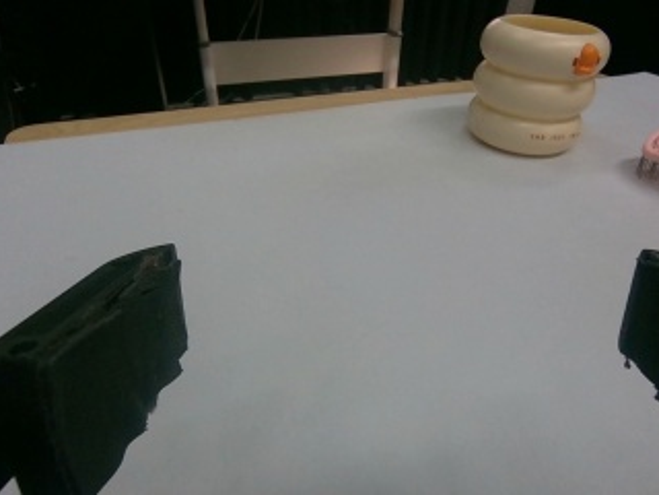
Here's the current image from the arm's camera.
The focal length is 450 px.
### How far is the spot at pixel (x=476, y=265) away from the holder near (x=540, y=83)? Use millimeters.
181 mm.

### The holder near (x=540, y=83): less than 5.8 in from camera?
Nope.

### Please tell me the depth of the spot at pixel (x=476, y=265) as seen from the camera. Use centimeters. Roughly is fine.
26 cm.

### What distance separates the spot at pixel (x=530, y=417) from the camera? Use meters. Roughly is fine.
0.18 m.

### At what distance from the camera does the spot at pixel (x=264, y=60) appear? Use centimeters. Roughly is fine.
172 cm.

